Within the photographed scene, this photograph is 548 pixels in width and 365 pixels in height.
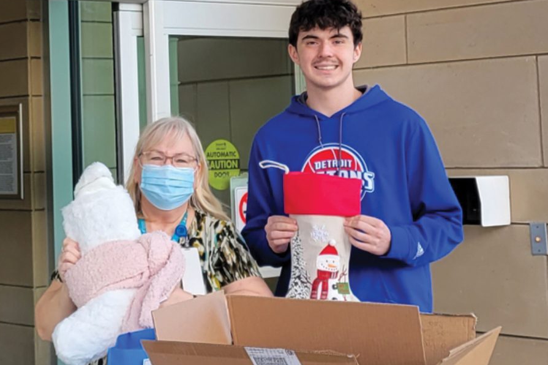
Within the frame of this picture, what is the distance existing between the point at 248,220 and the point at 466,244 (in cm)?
140

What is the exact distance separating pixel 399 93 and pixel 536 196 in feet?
2.44

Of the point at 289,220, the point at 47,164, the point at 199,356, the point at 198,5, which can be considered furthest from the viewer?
the point at 47,164

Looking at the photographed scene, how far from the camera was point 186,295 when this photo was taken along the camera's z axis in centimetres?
183

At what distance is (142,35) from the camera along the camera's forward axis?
10.9 ft

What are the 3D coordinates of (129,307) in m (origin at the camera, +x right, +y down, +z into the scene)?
(-0.29, 0.25, 1.69)

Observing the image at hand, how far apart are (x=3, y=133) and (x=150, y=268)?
11.2 ft

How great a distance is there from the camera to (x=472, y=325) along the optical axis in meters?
1.44

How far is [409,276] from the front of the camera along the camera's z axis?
222 centimetres

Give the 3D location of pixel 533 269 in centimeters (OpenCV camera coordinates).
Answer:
(101, 34, 331)

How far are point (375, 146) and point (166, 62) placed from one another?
4.49 ft

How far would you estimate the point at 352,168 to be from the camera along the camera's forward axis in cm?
222

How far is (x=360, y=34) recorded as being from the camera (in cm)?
225

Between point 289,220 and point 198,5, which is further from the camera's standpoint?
point 198,5

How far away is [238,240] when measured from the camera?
2129mm

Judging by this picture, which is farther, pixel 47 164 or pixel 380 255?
pixel 47 164

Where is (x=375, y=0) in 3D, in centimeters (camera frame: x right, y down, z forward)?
(44, -80, 373)

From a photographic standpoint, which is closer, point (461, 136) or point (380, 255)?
point (380, 255)

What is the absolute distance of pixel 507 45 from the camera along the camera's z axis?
338cm

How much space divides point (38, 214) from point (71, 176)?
1.50ft

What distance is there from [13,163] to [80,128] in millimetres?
911

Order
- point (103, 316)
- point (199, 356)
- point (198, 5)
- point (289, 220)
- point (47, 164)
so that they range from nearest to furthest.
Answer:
1. point (199, 356)
2. point (103, 316)
3. point (289, 220)
4. point (198, 5)
5. point (47, 164)

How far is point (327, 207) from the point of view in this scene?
6.31 ft
